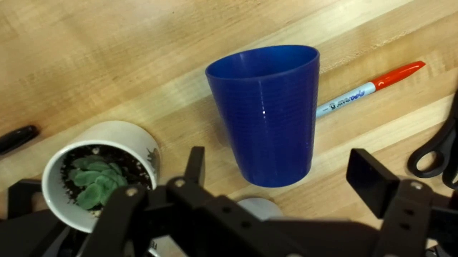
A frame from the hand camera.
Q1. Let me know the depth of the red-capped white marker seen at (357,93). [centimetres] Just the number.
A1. 24.5

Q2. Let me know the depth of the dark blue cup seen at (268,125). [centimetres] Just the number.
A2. 17.3

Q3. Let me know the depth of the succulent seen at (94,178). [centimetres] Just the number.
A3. 20.5

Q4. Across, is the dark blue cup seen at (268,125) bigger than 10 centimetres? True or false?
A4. false

